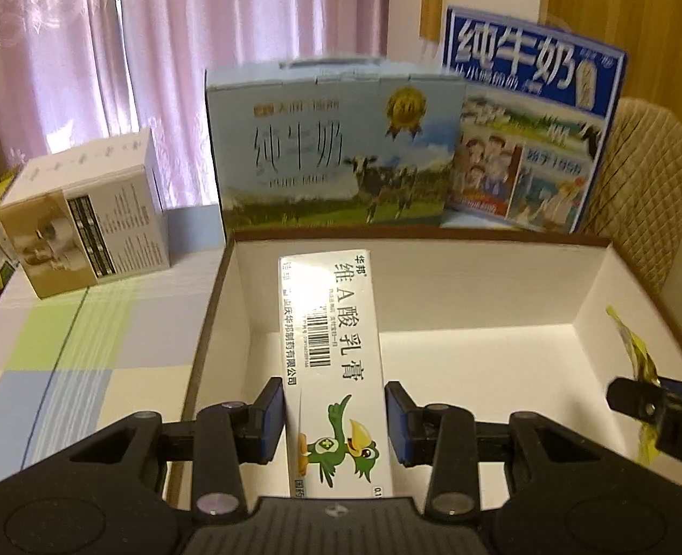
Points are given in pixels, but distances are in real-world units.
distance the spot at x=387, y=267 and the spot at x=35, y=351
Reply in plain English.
I get 14.7 inches.

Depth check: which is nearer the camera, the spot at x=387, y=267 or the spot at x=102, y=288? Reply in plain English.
The spot at x=387, y=267 is in front.

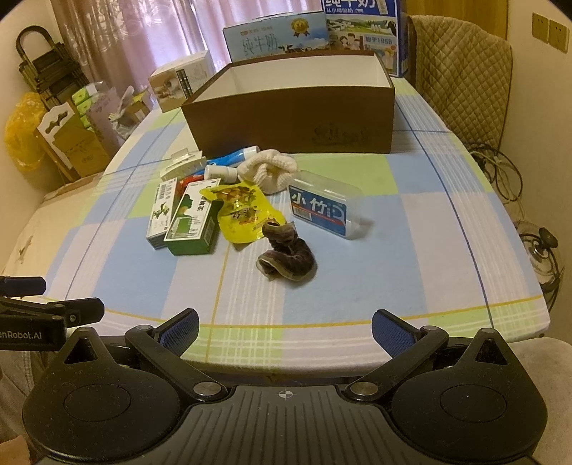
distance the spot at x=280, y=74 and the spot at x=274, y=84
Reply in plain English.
I get 1.2 inches.

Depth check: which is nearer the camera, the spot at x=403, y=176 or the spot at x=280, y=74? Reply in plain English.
The spot at x=403, y=176 is in front.

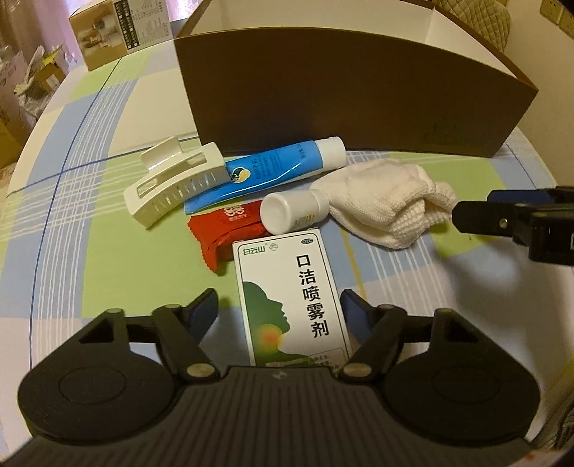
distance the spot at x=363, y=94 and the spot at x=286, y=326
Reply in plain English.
I get 6.9 inches.

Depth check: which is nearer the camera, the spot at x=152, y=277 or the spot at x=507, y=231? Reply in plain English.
The spot at x=507, y=231 is in front.

